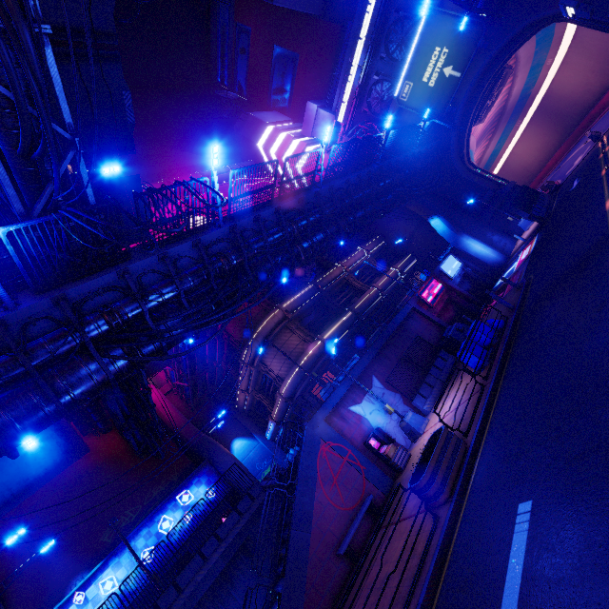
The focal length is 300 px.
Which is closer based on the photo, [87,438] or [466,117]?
[87,438]

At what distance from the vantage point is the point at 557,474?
5.67 metres

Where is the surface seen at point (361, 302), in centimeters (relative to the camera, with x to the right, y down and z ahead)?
(558, -23, 3002)

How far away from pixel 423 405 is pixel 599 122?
45113mm

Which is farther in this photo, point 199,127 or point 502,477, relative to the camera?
point 199,127

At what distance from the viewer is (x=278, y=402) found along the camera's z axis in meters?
26.8

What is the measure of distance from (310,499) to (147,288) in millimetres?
10807

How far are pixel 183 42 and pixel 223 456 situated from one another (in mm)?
73292

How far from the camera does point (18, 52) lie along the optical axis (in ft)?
18.9

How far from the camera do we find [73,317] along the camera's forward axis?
30.7 feet

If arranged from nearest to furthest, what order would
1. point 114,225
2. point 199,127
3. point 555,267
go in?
1. point 114,225
2. point 555,267
3. point 199,127

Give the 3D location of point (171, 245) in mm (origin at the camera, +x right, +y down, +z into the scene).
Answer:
(-5115, -2292, 11734)

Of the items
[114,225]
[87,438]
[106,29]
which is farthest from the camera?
[87,438]

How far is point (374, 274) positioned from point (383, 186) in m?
13.4

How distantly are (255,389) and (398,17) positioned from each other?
133 ft

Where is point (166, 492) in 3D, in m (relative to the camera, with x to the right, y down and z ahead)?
(-10.47, 14.21, 23.03)

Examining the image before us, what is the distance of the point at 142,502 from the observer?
73.2 feet

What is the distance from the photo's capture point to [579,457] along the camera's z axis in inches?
215

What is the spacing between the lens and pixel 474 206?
3316cm

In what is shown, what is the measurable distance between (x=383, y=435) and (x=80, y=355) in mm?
13274

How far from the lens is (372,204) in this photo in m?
22.7

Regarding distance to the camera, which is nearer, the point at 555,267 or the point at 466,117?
the point at 555,267

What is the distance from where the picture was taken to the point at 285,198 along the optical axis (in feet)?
53.3
